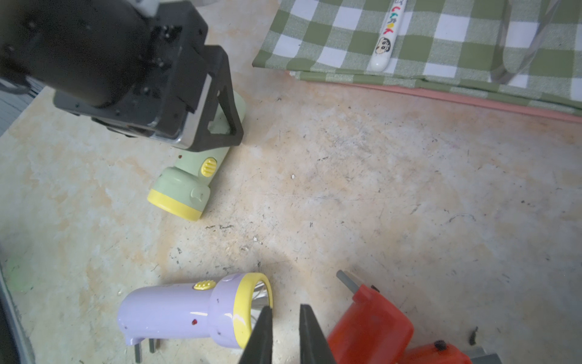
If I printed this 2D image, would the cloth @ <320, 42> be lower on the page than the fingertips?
No.
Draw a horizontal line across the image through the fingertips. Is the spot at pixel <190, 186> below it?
No.
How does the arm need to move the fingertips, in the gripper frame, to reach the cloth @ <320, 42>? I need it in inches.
1.2 inches right, 4.8 inches up and 7.1 inches forward.
